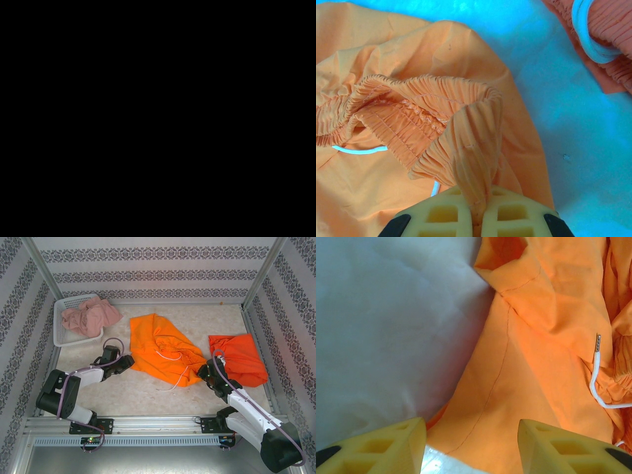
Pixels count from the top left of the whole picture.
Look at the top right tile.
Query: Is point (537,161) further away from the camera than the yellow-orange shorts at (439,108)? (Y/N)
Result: N
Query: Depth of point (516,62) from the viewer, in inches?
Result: 6.6
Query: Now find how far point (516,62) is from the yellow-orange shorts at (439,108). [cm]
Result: 7.7
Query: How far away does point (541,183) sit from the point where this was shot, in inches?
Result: 5.2
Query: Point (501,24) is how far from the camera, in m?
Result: 0.181
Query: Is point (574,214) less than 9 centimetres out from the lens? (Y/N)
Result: N
